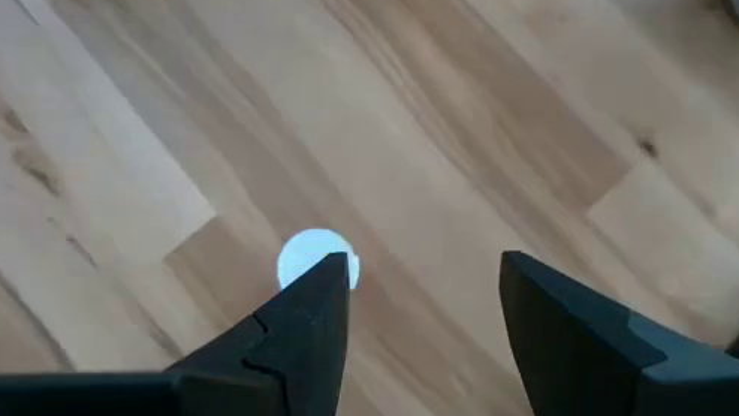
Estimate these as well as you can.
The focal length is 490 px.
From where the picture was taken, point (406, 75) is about 9.6 in away.
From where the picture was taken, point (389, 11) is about 9.8 in away.
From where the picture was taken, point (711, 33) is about 9.8 in away.
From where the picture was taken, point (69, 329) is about 8.8 in away.
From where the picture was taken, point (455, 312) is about 9.0 in away.
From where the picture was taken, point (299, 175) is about 9.3 in away.
